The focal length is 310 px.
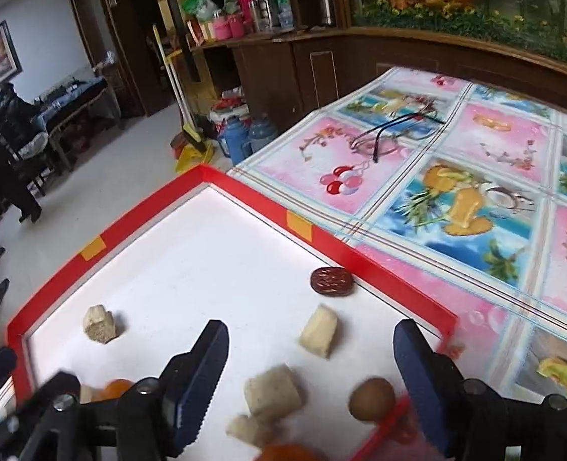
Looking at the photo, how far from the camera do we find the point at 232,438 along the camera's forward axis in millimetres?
141

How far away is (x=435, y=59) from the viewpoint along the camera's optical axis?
0.932 metres

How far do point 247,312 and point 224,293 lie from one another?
25 millimetres

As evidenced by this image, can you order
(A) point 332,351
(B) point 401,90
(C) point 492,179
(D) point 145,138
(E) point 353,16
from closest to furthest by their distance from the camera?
(A) point 332,351 → (C) point 492,179 → (B) point 401,90 → (E) point 353,16 → (D) point 145,138

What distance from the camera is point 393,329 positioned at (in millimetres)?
172

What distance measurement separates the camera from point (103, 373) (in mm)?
180

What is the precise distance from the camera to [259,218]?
25.5 centimetres

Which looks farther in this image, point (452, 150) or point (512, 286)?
point (452, 150)

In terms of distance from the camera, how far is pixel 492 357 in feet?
0.472

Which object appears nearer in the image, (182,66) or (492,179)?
(492,179)

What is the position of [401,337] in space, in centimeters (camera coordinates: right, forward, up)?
(4.1, 9.9, -3.8)

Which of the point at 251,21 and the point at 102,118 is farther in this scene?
the point at 102,118

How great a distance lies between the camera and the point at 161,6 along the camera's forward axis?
65.12 inches

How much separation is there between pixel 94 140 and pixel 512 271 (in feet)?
13.946

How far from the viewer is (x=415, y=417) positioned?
0.135m

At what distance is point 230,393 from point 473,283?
0.176 m

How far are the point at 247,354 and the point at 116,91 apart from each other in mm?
4121

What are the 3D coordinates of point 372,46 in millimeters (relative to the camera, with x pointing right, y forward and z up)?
(348, 1081, 771)

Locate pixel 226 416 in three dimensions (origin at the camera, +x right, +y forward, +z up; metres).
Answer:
(-0.034, 0.151, -0.104)

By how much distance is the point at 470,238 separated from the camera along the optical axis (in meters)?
0.211

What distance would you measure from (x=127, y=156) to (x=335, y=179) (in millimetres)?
2777

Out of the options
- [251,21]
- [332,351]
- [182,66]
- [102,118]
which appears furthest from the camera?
[102,118]

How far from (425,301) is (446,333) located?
22 mm
